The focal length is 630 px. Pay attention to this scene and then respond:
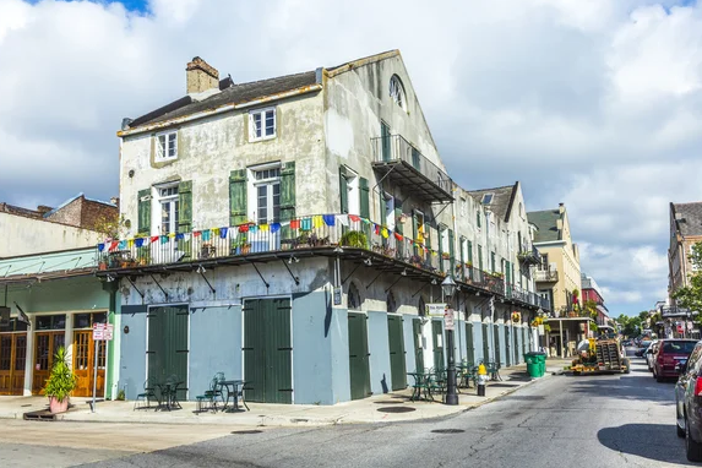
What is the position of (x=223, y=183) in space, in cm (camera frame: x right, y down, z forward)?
(-401, -160, 1986)

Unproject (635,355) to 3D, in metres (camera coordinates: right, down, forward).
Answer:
(26.93, 11.55, 59.91)

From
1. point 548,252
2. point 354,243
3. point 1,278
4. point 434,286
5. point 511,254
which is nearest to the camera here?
point 354,243

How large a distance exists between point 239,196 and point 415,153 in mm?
7402

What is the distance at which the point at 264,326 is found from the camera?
1803 cm

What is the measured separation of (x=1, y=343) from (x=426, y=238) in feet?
54.4

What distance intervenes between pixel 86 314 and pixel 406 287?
11092 mm

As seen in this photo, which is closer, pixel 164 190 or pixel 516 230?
pixel 164 190

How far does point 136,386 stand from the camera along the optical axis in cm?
1993

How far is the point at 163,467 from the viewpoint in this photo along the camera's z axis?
8.73m

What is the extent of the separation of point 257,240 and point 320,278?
7.12 feet

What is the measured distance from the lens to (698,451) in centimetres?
811

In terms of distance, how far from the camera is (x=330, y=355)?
17021 mm

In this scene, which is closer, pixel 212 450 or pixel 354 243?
pixel 212 450

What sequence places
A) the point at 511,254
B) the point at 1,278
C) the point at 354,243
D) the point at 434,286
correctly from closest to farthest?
the point at 354,243 < the point at 1,278 < the point at 434,286 < the point at 511,254

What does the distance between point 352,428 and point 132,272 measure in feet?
33.4

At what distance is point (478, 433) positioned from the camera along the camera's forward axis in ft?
37.2

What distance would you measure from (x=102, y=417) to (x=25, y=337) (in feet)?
26.3

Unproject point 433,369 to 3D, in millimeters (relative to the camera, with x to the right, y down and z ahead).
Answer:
(3022, 4981, 23253)

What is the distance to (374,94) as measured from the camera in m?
22.2

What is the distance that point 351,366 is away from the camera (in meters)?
17.9

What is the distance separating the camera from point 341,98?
19.6 m

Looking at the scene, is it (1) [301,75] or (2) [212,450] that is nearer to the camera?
(2) [212,450]
